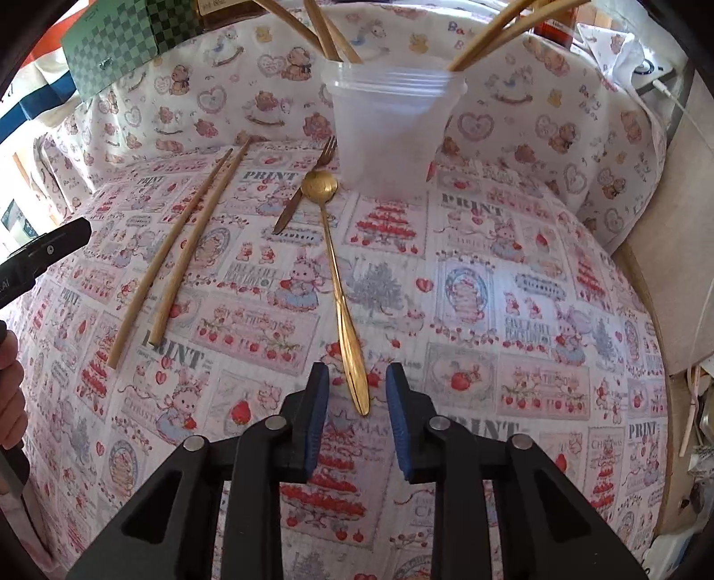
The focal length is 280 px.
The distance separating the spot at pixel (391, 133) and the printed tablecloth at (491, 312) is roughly 12.4 cm.
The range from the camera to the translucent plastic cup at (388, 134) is 14.5 cm.
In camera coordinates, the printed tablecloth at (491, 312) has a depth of 14.9 cm.
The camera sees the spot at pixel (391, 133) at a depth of 14.5 cm.
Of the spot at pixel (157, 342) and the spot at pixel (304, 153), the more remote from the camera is the spot at pixel (304, 153).
